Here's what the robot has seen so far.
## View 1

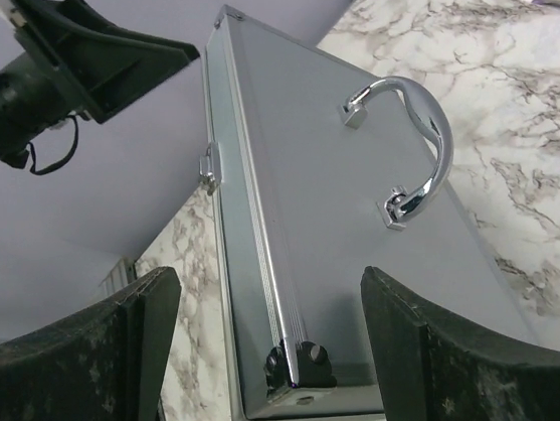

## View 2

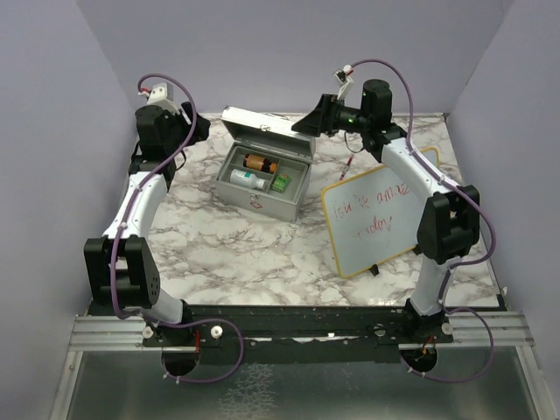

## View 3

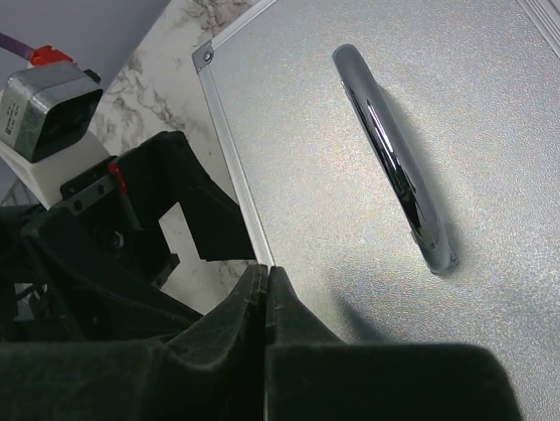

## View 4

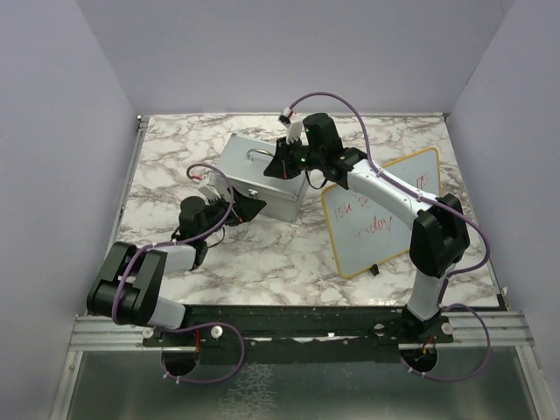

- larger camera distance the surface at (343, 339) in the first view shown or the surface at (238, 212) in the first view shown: the surface at (238, 212) in the first view shown
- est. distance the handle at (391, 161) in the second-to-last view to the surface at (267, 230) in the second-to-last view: 86 mm
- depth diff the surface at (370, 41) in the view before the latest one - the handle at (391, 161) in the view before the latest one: 59 mm
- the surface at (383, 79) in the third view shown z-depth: 178 mm
